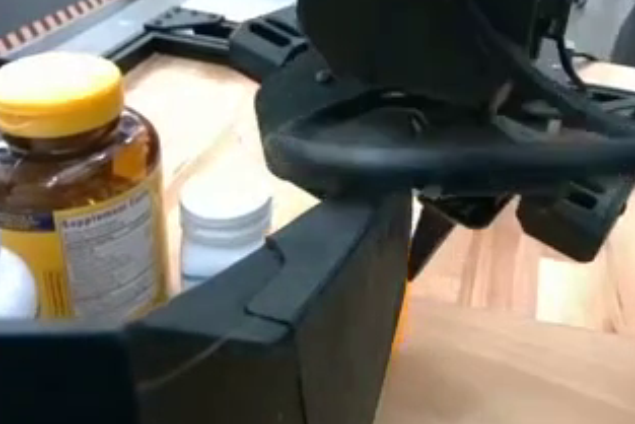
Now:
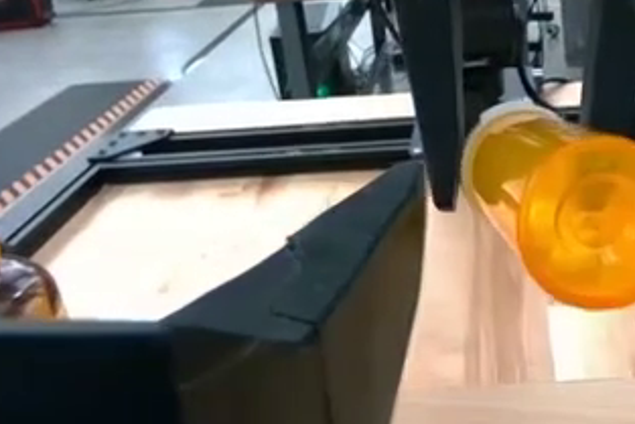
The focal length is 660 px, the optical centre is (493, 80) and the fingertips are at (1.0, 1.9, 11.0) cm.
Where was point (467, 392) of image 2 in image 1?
[461, 311]
